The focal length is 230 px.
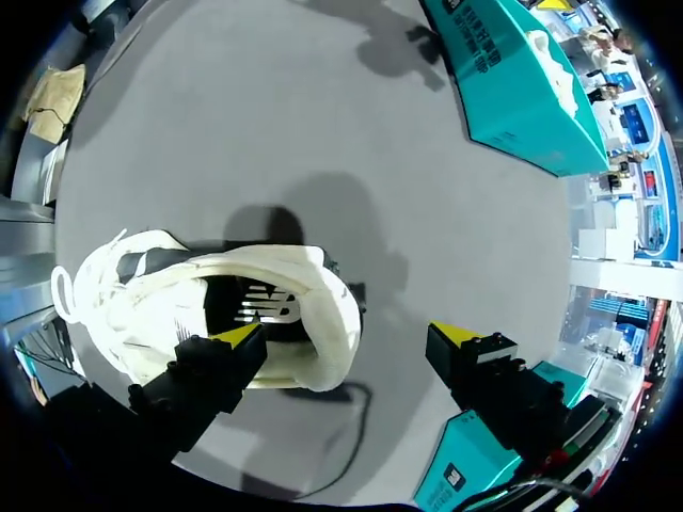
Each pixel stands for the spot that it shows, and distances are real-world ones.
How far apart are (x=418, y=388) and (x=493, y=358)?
0.223 metres

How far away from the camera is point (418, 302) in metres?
0.225

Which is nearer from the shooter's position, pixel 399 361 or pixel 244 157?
pixel 244 157

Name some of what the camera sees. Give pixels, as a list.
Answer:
- shoebox [512, 92]

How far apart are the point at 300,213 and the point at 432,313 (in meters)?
0.173

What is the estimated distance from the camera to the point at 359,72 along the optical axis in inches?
7.99

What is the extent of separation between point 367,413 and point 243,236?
0.242 m

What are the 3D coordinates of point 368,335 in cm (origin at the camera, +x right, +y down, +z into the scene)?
(2.2, 8.9, 21.3)

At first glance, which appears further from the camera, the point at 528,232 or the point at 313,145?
the point at 528,232

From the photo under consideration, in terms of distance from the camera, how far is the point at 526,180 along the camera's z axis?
0.266 m

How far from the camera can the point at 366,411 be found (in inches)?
8.54

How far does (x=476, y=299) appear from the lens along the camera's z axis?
0.244 m

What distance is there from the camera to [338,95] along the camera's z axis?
0.654 ft

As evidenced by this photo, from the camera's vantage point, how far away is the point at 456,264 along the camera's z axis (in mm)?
234

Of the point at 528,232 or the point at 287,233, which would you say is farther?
the point at 528,232

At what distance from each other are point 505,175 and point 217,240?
362mm

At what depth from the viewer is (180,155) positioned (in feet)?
0.545

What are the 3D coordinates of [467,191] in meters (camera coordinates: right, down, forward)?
(0.144, -0.065, 0.236)
